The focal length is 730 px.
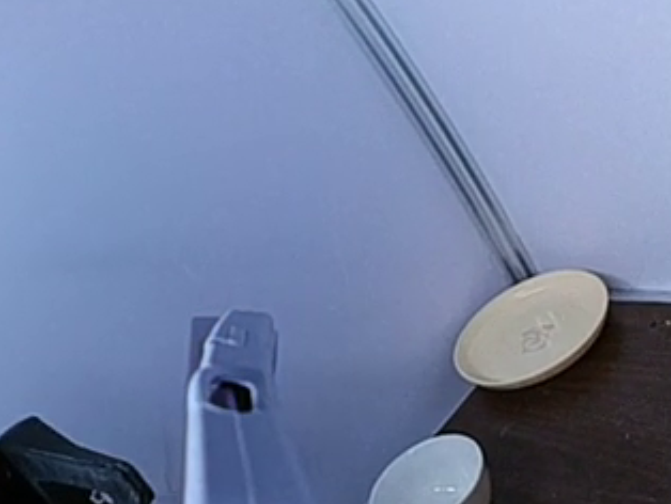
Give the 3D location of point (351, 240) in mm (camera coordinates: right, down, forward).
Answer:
(18, -13, 823)

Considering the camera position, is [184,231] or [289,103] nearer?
[184,231]

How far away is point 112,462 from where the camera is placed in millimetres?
218

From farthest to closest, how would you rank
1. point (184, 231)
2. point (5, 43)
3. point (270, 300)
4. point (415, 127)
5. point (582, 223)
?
1. point (415, 127)
2. point (582, 223)
3. point (270, 300)
4. point (184, 231)
5. point (5, 43)

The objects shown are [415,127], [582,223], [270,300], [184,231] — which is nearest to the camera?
[184,231]

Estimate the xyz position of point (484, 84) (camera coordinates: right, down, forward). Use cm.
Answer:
(16.9, -19.0, 80.0)

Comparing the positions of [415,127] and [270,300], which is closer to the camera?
[270,300]

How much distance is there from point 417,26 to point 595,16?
0.230 meters

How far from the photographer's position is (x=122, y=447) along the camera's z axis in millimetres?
669

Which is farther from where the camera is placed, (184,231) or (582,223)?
(582,223)

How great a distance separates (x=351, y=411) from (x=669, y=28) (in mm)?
526

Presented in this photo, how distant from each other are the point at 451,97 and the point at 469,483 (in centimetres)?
45.0

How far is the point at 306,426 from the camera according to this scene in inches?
30.71

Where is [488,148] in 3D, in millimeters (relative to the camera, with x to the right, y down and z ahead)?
(185, -126, 862)

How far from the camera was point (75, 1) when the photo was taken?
66.6 centimetres

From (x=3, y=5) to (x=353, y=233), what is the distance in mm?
449

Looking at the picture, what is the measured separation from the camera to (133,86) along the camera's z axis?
0.694 metres

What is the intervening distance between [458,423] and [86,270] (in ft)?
1.416

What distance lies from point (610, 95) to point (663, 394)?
291 millimetres

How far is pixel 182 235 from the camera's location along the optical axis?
0.715 meters

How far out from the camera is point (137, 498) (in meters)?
0.214

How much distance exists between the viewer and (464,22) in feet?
2.484

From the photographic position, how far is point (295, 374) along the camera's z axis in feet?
2.543
